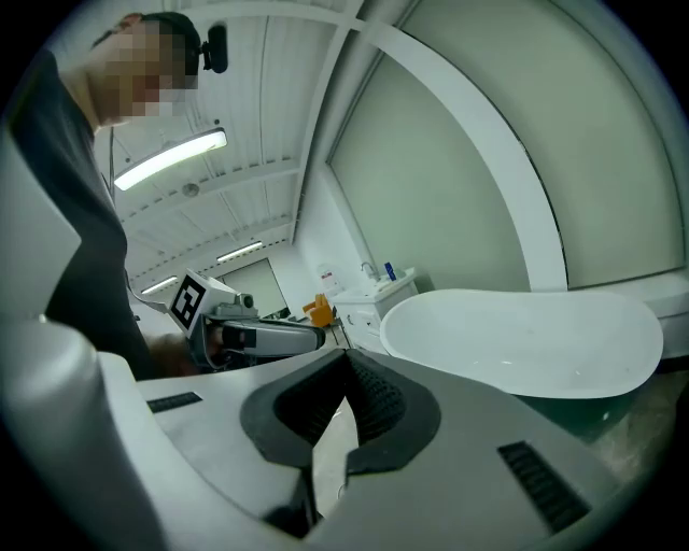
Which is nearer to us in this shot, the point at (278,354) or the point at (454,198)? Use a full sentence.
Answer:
In this photo, of the point at (278,354) and the point at (454,198), the one closer to the camera is the point at (278,354).
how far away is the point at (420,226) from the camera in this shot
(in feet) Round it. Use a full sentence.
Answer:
From where the picture was taken, the point at (420,226) is about 4 ft away.
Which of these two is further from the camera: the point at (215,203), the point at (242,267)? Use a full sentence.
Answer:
Looking at the point at (215,203) and the point at (242,267), the one further back is the point at (242,267).
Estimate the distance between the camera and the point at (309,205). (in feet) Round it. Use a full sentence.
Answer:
Measured from the camera, the point at (309,205) is 9 ft away.
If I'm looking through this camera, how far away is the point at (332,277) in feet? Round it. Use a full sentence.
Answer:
The picture puts the point at (332,277) at a depth of 9 ft.
